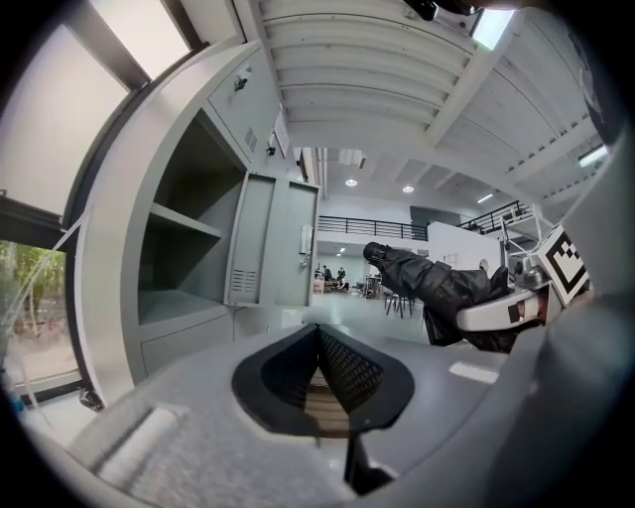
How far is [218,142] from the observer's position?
292 millimetres

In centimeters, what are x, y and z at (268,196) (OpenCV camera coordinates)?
(-15.3, -17.7, 44.9)

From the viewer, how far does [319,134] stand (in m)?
1.539

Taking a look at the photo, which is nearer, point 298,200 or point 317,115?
point 298,200

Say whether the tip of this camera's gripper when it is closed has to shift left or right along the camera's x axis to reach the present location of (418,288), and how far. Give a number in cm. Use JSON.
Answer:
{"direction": "right", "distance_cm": 14.6}

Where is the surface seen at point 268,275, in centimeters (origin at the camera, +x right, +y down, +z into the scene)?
(-13.8, 6.7, 41.7)

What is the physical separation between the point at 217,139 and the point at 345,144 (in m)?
1.742

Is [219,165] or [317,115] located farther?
[317,115]

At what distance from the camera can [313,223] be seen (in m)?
0.494

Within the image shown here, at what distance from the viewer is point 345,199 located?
243.59 inches

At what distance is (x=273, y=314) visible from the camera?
784 mm

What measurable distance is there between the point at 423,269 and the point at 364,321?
246.7 cm

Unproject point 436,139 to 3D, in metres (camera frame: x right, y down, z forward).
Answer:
(1.476, -1.396, 1.284)

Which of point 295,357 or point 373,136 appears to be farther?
point 373,136

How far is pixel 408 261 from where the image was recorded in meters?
0.222

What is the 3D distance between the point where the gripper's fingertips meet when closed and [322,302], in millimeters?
3616

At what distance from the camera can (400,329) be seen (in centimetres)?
193.9

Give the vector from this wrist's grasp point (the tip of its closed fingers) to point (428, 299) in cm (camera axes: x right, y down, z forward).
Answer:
(15.6, 1.6, 7.5)

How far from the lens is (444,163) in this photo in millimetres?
1438

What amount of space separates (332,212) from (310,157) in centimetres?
249.7

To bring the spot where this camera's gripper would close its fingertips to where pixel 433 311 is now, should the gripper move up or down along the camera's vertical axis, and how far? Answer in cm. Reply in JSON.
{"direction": "down", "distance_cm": 3.5}

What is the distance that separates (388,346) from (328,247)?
612.3cm

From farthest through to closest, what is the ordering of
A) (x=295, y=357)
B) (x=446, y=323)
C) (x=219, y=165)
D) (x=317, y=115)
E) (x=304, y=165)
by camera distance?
(x=304, y=165) > (x=317, y=115) > (x=219, y=165) > (x=446, y=323) > (x=295, y=357)

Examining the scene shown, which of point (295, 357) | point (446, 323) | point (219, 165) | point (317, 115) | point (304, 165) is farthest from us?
point (304, 165)

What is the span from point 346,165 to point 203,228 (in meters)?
5.723

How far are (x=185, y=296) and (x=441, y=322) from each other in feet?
2.035

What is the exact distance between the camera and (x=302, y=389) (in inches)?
3.02
